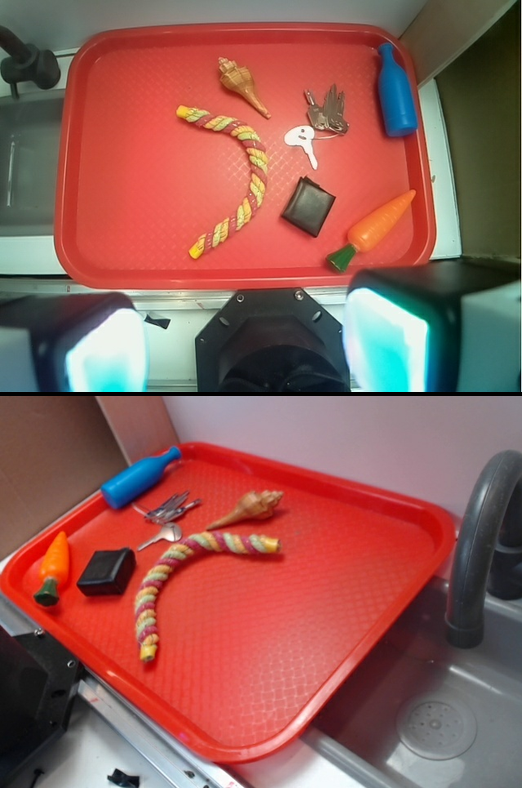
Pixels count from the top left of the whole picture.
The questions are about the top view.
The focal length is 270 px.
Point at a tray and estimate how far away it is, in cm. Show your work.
Location: (148, 212)
Opposite edges: (59, 159), (426, 154)
Span in the image = sqrt((426 - 59)^2 + (159 - 154)^2) = 367 px
True span: about 39.8 cm
Distance from the camera = focal length * true span / span in the image = 270 * 39.8 / 367 = 29.3 cm
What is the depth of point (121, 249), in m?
0.281
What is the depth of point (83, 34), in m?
0.307
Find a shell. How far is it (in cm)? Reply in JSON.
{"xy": [242, 84], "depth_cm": 29.3}
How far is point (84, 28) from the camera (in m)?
0.299
